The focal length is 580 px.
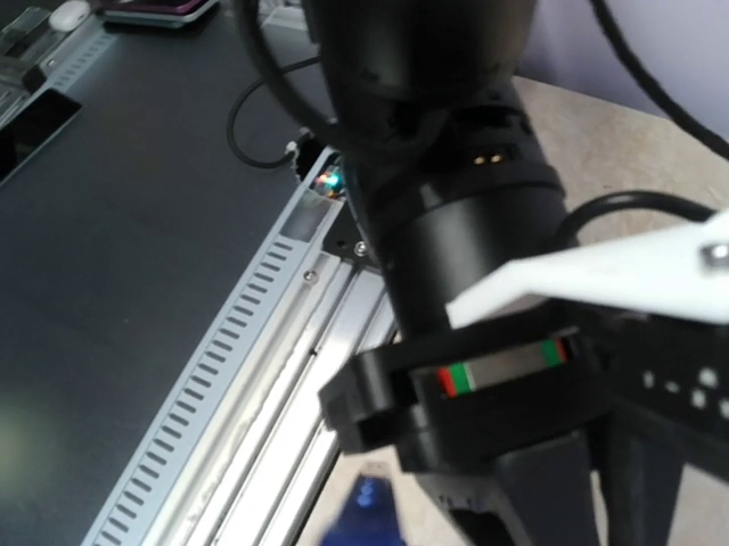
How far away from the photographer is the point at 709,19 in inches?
18.35

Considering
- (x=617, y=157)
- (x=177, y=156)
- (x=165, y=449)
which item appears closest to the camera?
(x=165, y=449)

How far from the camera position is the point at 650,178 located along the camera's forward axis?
19.25 inches

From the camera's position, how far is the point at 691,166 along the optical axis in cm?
49.2

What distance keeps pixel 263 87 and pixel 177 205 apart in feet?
0.54

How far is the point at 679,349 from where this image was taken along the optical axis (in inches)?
2.88

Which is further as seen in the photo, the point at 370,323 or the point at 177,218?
the point at 177,218

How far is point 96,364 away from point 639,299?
44.4 centimetres

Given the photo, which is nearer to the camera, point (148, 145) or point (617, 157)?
point (617, 157)

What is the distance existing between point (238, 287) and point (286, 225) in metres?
0.07

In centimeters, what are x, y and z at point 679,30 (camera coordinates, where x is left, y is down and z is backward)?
(-30.7, -23.3, -49.0)

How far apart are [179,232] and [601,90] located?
46.1 centimetres

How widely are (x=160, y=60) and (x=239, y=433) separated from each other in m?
0.45

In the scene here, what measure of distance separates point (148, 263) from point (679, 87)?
21.51 inches

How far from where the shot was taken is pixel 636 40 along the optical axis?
1.709 ft

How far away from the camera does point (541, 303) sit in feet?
0.42

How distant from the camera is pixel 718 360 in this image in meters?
0.07

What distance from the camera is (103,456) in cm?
39.8

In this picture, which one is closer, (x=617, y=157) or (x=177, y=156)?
(x=617, y=157)

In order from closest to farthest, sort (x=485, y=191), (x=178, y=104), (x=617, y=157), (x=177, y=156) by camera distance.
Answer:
(x=485, y=191), (x=617, y=157), (x=177, y=156), (x=178, y=104)

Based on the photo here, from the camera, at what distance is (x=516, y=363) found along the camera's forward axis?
0.12 metres

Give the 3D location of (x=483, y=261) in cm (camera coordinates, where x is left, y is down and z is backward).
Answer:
(-2.9, -0.3, -13.5)

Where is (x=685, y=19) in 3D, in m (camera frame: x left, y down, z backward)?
(-0.307, -0.239, -0.478)
